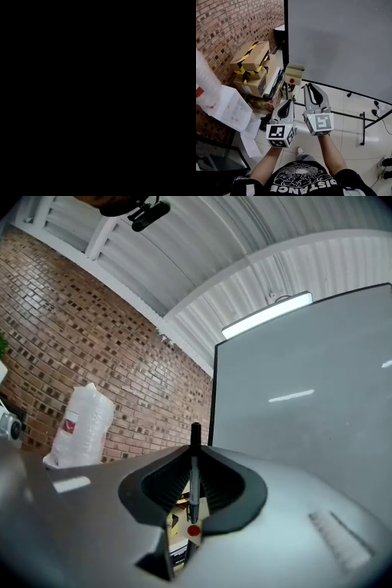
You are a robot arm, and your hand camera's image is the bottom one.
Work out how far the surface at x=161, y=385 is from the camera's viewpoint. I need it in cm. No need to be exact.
123 cm
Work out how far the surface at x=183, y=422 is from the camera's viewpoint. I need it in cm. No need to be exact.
135 cm
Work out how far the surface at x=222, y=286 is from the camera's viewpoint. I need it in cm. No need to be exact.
115 cm
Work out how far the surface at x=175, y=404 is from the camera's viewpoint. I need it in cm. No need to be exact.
133 cm
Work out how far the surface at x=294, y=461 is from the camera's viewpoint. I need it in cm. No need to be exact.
21 cm
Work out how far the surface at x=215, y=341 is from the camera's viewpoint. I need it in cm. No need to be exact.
195 cm
